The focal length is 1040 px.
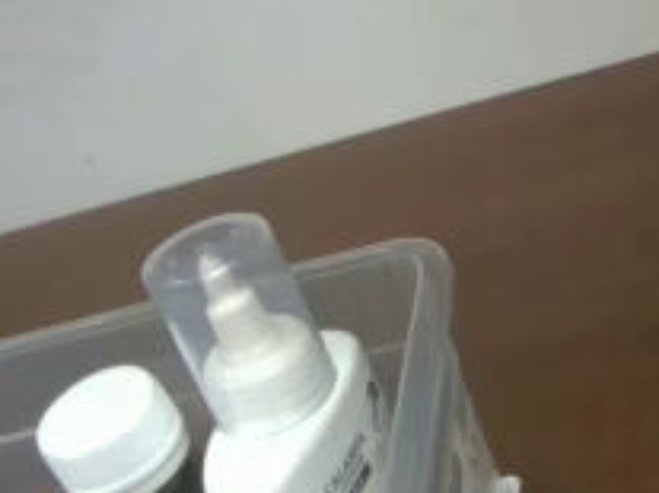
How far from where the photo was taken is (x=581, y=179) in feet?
1.639

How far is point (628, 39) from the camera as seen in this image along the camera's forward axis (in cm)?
59.7

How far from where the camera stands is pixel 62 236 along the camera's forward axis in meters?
0.705

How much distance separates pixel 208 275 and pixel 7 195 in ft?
1.724

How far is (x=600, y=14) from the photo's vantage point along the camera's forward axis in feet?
1.944

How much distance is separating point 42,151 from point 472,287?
363 mm

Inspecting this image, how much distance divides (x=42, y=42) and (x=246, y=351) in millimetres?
475

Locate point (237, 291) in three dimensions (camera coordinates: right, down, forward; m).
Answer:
(-0.020, 0.010, 0.249)

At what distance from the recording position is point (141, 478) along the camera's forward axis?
0.267m

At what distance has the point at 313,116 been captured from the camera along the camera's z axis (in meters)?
0.665

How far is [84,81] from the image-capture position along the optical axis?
2.240 ft

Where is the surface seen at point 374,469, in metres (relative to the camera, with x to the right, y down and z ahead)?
(0.012, 0.055, 0.265)

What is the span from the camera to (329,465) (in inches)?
9.93

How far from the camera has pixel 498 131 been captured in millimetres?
583

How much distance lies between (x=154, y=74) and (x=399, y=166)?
0.575ft

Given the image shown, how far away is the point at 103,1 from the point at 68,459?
1.436ft

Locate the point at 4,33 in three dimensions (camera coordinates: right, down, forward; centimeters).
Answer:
(-19.2, -13.1, 67.5)
